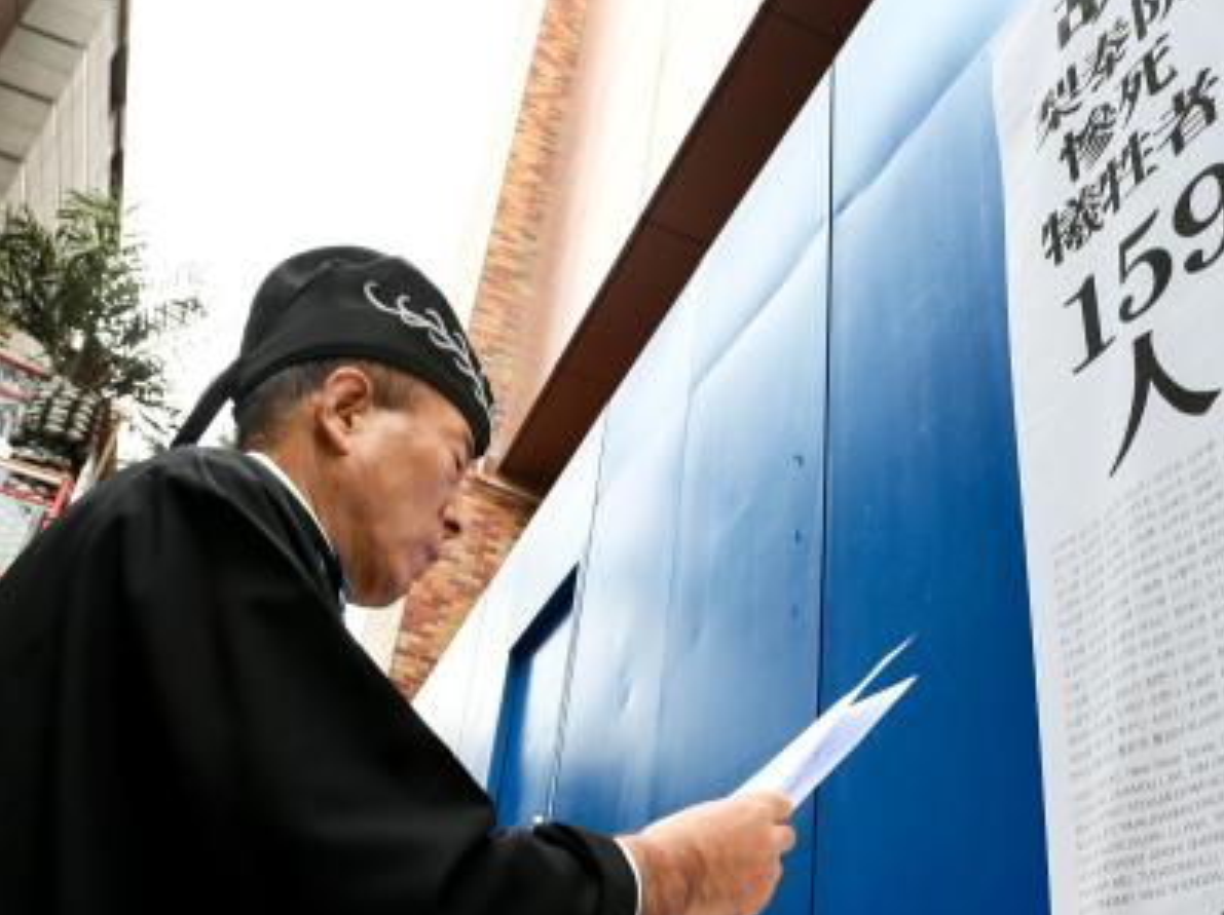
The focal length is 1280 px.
Tell me how far into the scene the black ceremonial hat at x=353, y=328 sits, measured from the camera. Use meters.
~1.27 m
